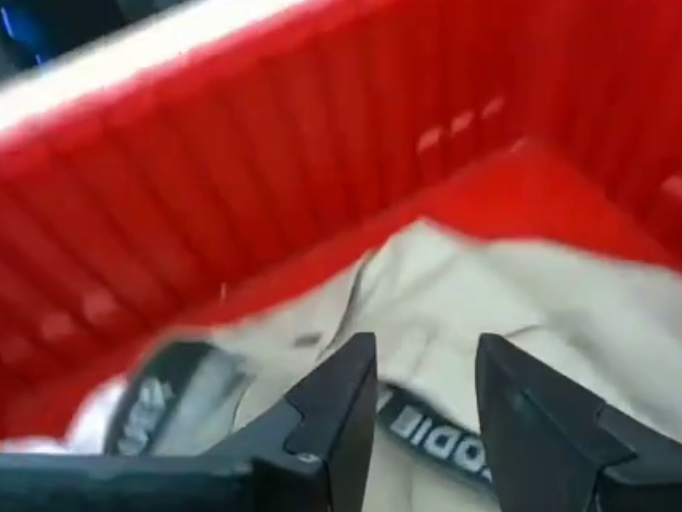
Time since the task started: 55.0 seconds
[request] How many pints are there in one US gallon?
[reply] There are 8 US pints in one US gallon.
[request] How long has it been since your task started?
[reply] 55.0 seconds
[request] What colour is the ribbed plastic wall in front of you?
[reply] Bright red
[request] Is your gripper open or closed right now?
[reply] My gripper is open, with a gap between its two fingers.
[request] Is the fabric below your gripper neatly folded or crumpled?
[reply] The fabric is crumpled.
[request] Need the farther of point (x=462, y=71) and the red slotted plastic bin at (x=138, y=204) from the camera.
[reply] point (x=462, y=71)
